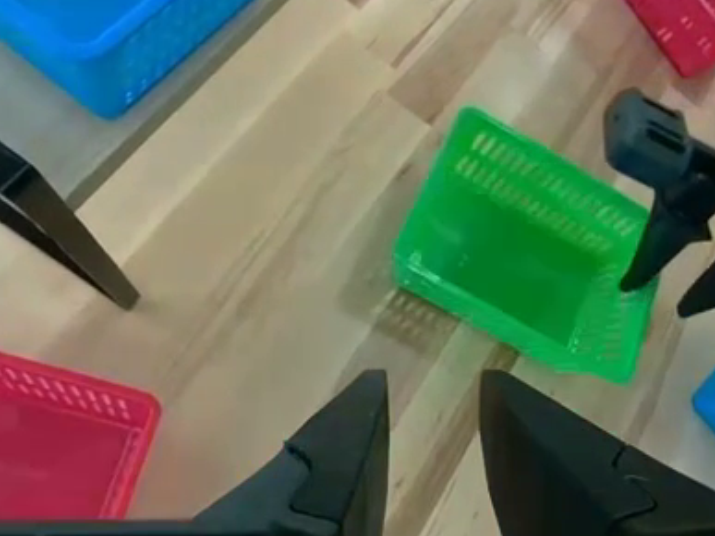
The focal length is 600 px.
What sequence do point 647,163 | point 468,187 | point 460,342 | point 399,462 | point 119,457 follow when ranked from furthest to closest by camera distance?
point 468,187 > point 460,342 > point 399,462 > point 119,457 > point 647,163

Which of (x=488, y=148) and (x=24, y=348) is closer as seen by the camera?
(x=24, y=348)

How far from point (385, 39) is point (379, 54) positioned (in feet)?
0.046

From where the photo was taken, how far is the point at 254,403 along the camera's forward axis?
13.15 inches

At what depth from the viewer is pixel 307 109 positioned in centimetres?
39.9

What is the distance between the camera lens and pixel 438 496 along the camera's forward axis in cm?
33.9

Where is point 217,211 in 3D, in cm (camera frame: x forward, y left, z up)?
(36.5, 8.3, 3.3)

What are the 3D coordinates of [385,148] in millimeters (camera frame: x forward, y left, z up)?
(403, -19, 79)

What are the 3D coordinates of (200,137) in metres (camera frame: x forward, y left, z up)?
(0.377, 0.096, 0.080)

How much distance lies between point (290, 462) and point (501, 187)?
1.136 ft

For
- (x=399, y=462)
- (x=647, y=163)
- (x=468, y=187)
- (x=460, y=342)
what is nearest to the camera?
(x=647, y=163)

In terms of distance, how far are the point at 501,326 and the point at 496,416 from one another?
0.825 ft

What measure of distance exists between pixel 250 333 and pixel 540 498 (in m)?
0.284

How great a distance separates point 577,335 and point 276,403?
201 mm

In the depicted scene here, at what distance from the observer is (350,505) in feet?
0.195

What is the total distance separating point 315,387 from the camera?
34.4cm

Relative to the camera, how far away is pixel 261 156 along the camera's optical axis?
15.02 inches

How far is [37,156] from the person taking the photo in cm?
19.8

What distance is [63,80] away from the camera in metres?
0.191

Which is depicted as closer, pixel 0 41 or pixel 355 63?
pixel 0 41

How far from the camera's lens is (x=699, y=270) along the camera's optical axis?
430 millimetres

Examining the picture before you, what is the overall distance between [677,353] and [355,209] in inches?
9.63

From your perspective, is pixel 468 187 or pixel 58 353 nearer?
pixel 58 353
